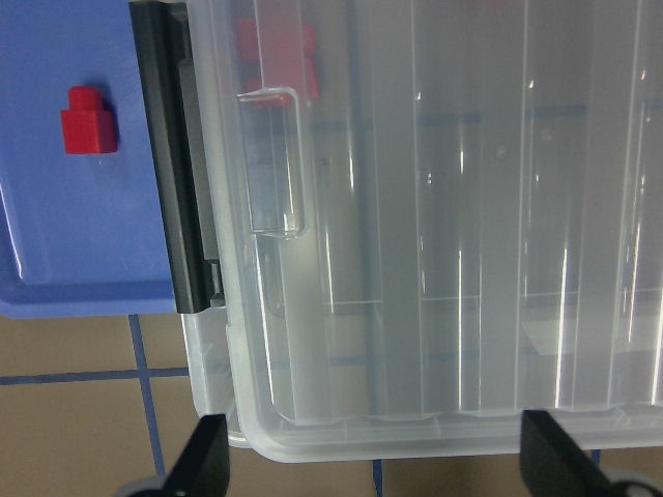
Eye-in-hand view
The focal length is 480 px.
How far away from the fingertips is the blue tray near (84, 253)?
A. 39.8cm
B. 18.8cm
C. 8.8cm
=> A.
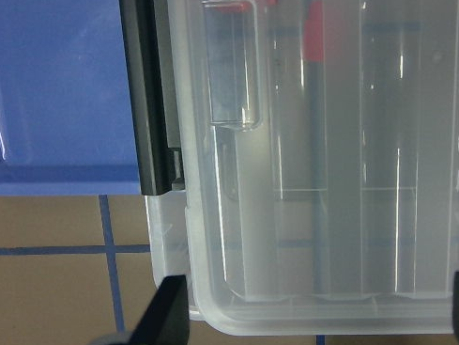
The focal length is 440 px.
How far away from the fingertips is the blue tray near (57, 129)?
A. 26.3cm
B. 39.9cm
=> B.
